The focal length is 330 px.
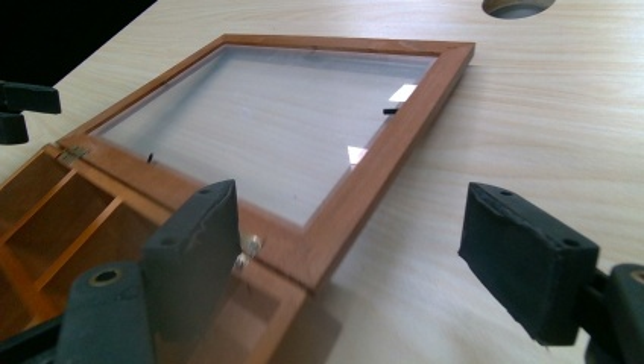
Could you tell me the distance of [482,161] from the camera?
0.18 meters

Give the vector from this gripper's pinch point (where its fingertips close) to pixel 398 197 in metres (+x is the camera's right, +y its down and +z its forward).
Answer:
(0.035, 0.000, 0.072)

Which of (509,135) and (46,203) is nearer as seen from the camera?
(509,135)

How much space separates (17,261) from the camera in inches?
7.21

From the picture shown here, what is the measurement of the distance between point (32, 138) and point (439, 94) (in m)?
0.46

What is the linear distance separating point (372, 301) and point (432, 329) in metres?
0.03

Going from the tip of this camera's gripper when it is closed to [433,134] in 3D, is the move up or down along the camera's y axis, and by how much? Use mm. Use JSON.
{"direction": "up", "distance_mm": 38}

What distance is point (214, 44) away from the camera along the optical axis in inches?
14.56

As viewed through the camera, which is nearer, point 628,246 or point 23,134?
point 628,246

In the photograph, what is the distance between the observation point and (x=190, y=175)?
0.831 feet

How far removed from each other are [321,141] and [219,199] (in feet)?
0.49

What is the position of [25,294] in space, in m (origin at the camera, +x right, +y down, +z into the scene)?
(-0.142, 0.054, 0.158)

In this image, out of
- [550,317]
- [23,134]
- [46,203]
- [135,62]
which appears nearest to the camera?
[550,317]

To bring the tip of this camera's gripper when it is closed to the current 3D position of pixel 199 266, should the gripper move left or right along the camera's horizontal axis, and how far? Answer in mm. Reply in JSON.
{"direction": "left", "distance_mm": 36}

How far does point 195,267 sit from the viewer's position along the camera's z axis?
2.79 inches

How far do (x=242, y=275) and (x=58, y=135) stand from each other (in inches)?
14.88

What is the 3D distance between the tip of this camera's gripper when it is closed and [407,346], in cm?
7.5

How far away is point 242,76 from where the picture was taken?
316 millimetres

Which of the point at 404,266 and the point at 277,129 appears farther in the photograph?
the point at 277,129

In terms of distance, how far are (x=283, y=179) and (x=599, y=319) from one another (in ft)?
0.58

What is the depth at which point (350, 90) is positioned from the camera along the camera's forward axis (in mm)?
252

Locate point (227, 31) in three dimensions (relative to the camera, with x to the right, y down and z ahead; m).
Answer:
(-0.111, -0.180, 0.389)

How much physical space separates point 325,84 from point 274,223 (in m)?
0.15

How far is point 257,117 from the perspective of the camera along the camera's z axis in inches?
10.64

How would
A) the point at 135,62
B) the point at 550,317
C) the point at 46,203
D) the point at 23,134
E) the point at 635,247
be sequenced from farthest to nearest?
the point at 135,62
the point at 23,134
the point at 46,203
the point at 635,247
the point at 550,317

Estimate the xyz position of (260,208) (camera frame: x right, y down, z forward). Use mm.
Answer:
(-38, 16, 211)

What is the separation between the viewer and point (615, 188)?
15.0 centimetres
